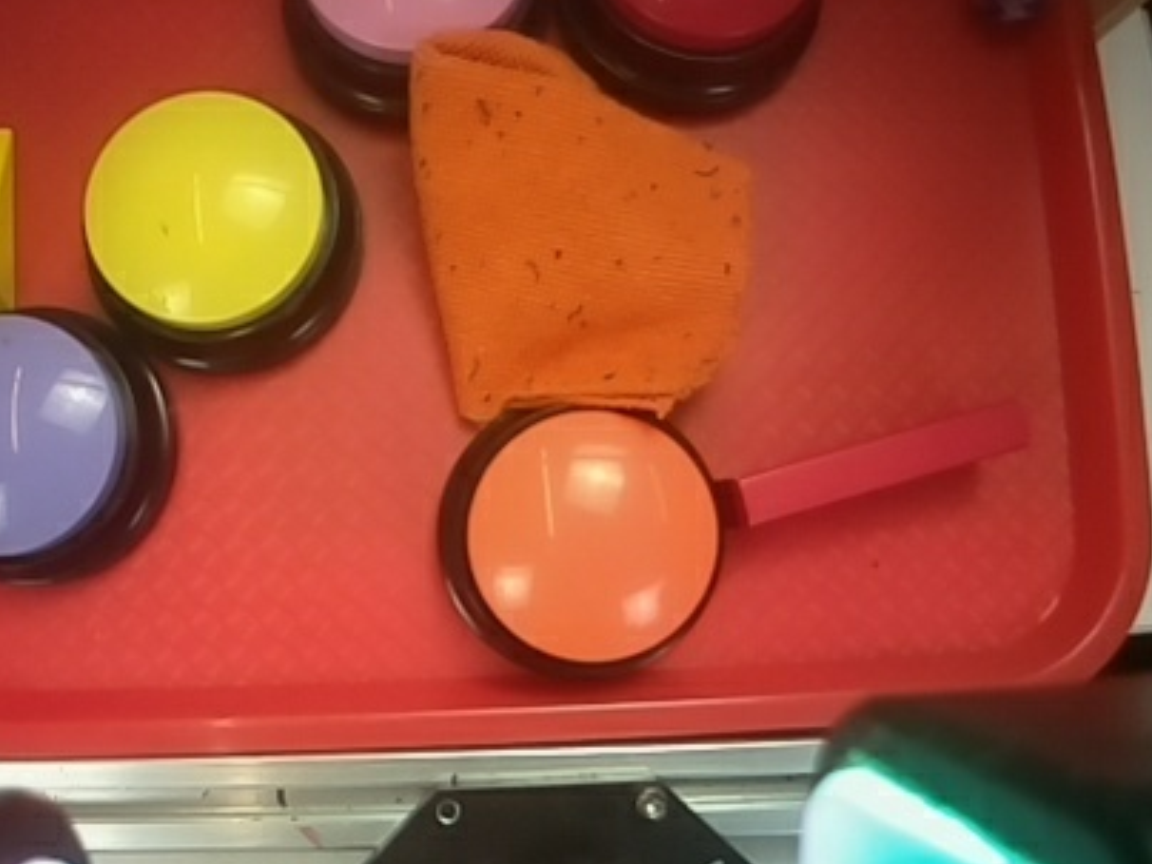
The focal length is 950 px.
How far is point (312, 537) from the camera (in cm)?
29.4
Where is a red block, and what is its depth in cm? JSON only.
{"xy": [873, 469], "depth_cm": 27.5}
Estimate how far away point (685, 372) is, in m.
0.270
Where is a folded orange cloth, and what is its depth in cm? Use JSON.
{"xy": [571, 232], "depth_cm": 26.9}
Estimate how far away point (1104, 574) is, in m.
0.293
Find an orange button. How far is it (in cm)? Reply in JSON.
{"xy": [583, 534], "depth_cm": 26.4}
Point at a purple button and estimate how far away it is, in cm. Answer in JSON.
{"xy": [9, 432], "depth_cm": 26.3}
